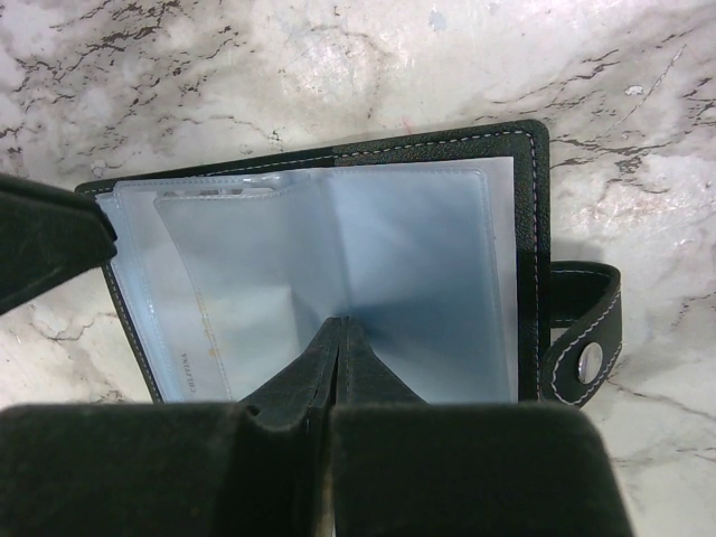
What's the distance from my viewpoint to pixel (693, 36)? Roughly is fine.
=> About 10 centimeters.
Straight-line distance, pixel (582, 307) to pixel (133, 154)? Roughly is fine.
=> Somewhere around 15 centimeters.
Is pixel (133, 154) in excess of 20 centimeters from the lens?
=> No
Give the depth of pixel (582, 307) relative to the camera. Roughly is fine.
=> That's 13 centimeters.
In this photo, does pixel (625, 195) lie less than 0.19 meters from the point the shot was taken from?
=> Yes
